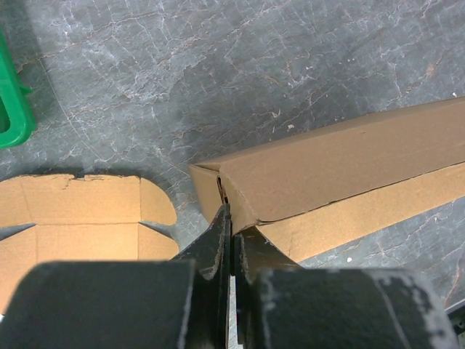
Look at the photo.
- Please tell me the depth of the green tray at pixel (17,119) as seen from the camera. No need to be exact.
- 22 cm.
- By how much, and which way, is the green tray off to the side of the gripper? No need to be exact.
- Left by 17 cm.
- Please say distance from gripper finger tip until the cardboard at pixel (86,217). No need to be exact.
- 22 cm.
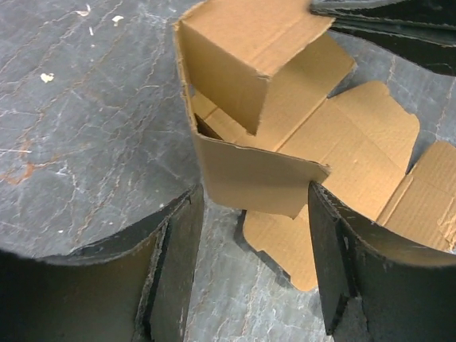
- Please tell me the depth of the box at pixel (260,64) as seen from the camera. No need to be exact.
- 14 cm.
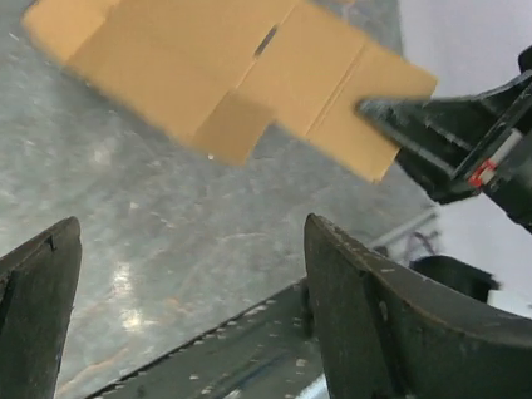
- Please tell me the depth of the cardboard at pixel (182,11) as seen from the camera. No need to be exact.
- 36 cm.
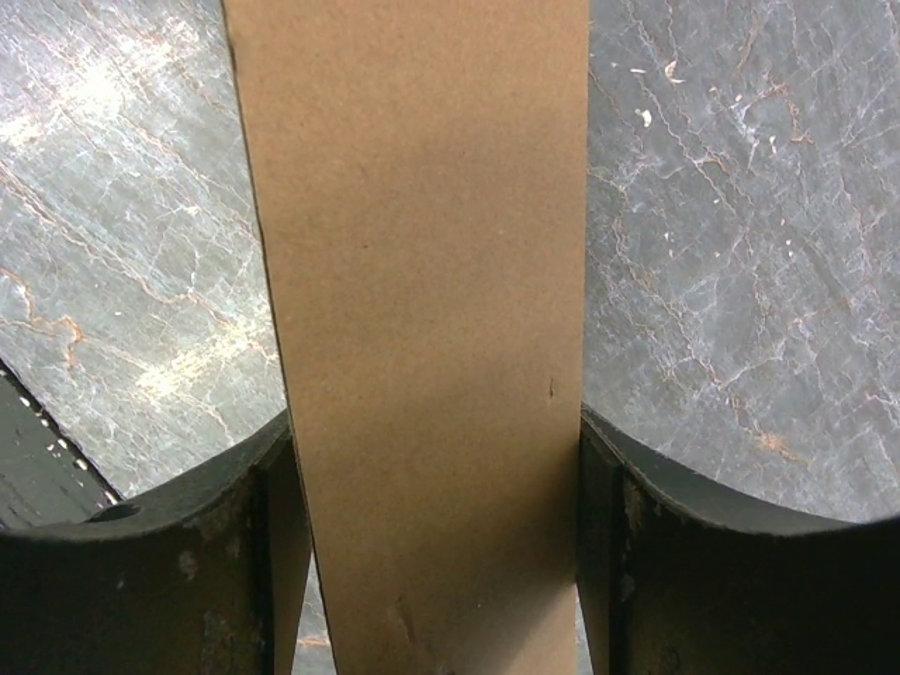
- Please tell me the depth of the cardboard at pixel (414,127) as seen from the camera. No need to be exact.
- 7 cm.
